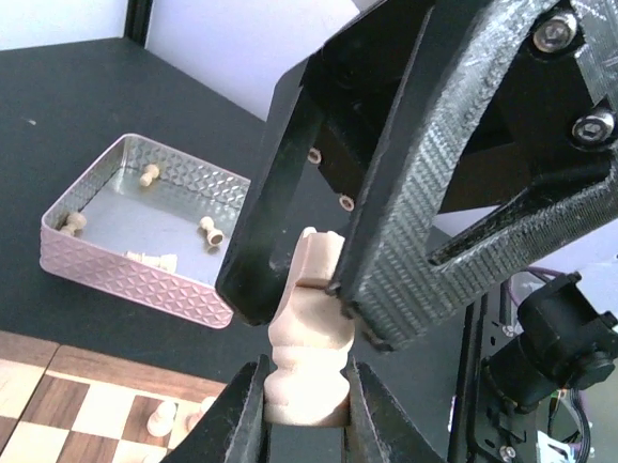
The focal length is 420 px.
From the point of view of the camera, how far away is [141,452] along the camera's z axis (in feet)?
0.837

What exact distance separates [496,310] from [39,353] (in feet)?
1.729

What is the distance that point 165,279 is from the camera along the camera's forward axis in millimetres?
336

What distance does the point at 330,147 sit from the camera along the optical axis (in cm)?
13.4

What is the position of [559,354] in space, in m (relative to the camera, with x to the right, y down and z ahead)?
(0.224, 0.110, 0.370)

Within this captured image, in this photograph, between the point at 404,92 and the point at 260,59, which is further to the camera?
the point at 260,59

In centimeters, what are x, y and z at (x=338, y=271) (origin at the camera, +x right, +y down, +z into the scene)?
(0.5, 0.6, 6.8)

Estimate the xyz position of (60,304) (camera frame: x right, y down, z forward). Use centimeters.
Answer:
(-19.9, 5.8, 33.0)

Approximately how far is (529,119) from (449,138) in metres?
0.033

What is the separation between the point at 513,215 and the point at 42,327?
1.119ft

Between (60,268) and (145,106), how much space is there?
1.100 feet

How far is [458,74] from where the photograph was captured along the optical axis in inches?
2.69

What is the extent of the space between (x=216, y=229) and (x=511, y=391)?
13.83 inches

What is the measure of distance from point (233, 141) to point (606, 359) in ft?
1.702

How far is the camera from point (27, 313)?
0.314 meters

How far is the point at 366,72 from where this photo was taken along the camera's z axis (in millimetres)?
126

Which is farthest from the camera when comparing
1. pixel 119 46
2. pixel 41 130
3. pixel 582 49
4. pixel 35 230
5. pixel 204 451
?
pixel 119 46

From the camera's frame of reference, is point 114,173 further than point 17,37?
No

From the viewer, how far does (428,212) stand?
0.070 m

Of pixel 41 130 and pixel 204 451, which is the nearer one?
pixel 204 451

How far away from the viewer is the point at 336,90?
130 mm

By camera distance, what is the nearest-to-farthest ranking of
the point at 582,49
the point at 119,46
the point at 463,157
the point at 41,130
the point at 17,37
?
the point at 582,49 < the point at 463,157 < the point at 41,130 < the point at 17,37 < the point at 119,46

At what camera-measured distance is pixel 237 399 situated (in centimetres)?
6.9
